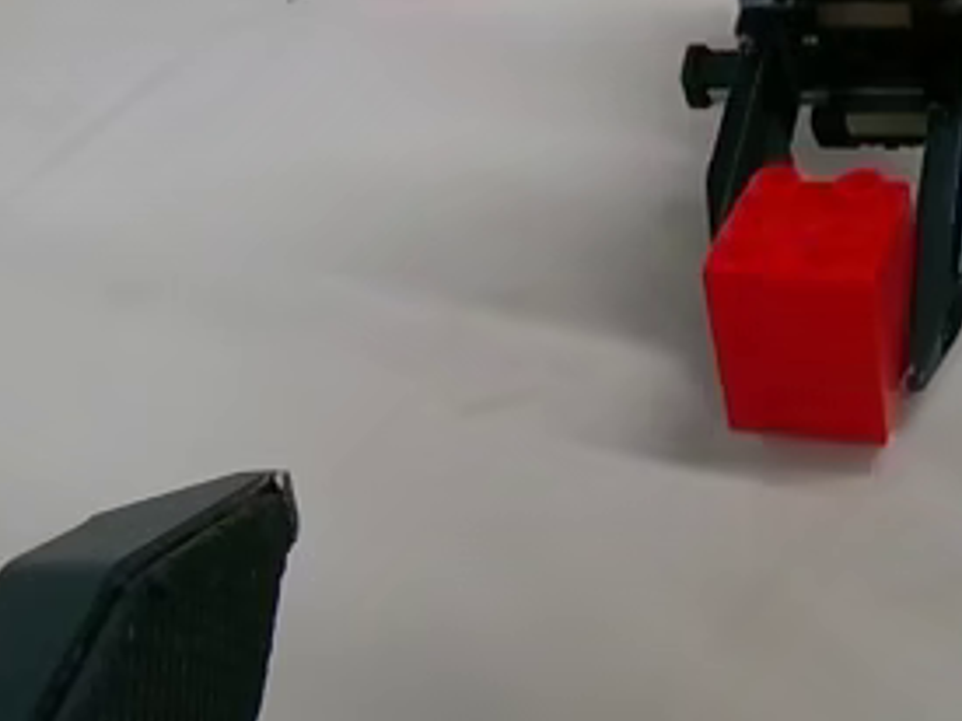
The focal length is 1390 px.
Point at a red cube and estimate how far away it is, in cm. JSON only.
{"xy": [813, 302], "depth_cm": 24.2}
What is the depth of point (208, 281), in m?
0.35
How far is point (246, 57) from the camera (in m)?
0.47
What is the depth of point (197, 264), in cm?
35.6
